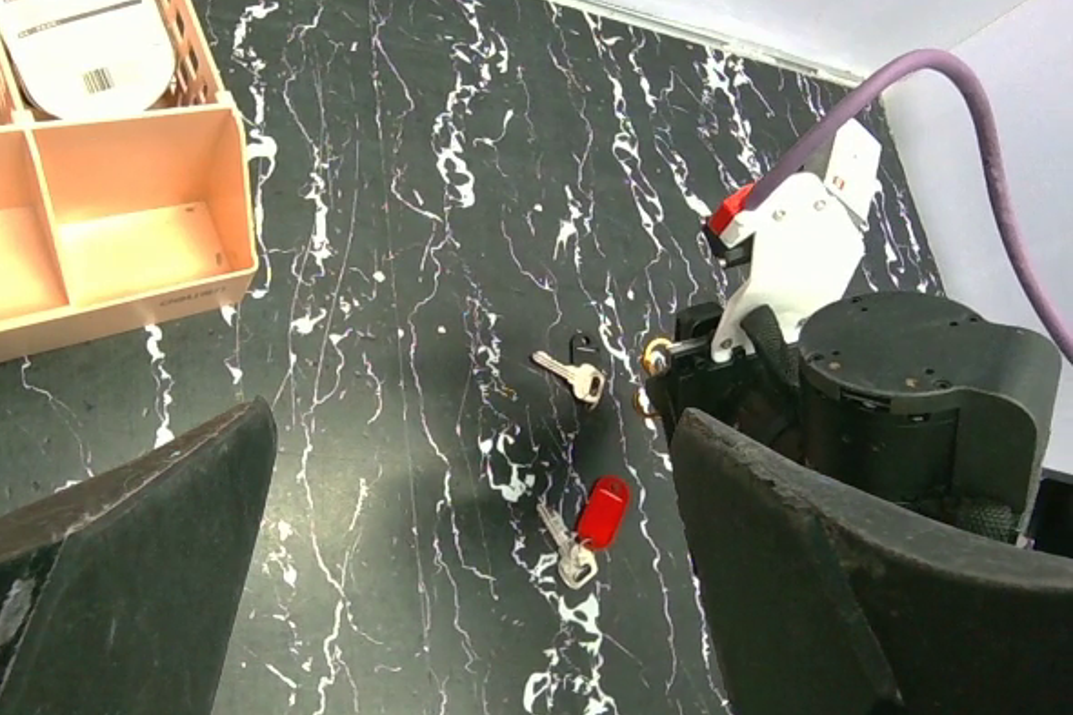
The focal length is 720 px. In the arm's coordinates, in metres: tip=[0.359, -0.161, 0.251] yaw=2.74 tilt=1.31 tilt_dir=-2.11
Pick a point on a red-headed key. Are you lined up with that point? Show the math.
Red-headed key: pixel (597, 526)
Spot straight below the gripper: (247, 538)
Error right in the picture ≈ 0.201 m
Error up in the picture ≈ 0.019 m
Picture right, in the arm's axes = (cos(yaw), sin(yaw)) = (cos(2.74), sin(2.74)) = (-0.920, 0.391)
Picture up, in the arm's axes = (-sin(yaw), cos(yaw)) = (-0.391, -0.920)
Move = error right × picture right + error up × picture up = 0.201 × (-0.920, 0.391) + 0.019 × (-0.391, -0.920) = (-0.192, 0.061) m
New position = tip + move = (0.359, -0.161) + (-0.192, 0.061) = (0.167, -0.100) m
Distance to move = √((-0.192)² + 0.061²) = 0.201 m
Lined up (within 0.02 m)? 0.201 ≥ 0.02, so no
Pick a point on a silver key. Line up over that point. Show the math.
Silver key: pixel (586, 379)
Spot straight below the gripper: (247, 538)
Error right in the picture ≈ 0.198 m
Error up in the picture ≈ 0.112 m
Picture right, in the arm's axes = (cos(yaw), sin(yaw)) = (cos(2.74), sin(2.74)) = (-0.920, 0.391)
Picture up, in the arm's axes = (-sin(yaw), cos(yaw)) = (-0.391, -0.920)
Move = error right × picture right + error up × picture up = 0.198 × (-0.920, 0.391) + 0.112 × (-0.391, -0.920) = (-0.226, -0.026) m
New position = tip + move = (0.359, -0.161) + (-0.226, -0.026) = (0.133, -0.187) m
Distance to move = √((-0.226)² + (-0.026)²) = 0.227 m
Already lined up (within 0.02 m)? 0.227 ≥ 0.02, so no
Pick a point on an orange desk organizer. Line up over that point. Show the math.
Orange desk organizer: pixel (4, 275)
Spot straight below the gripper: (247, 538)
Error right in the picture ≈ -0.126 m
Error up in the picture ≈ 0.106 m
Picture right, in the arm's axes = (cos(yaw), sin(yaw)) = (cos(2.74), sin(2.74)) = (-0.920, 0.391)
Picture up, in the arm's axes = (-sin(yaw), cos(yaw)) = (-0.391, -0.920)
Move = error right × picture right + error up × picture up = -0.126 × (-0.920, 0.391) + 0.106 × (-0.391, -0.920) = (0.074, -0.147) m
New position = tip + move = (0.359, -0.161) + (0.074, -0.147) = (0.433, -0.308) m
Distance to move = √(0.074² + (-0.147)²) = 0.165 m
Already lined up (within 0.02 m)? 0.165 ≥ 0.02, so no
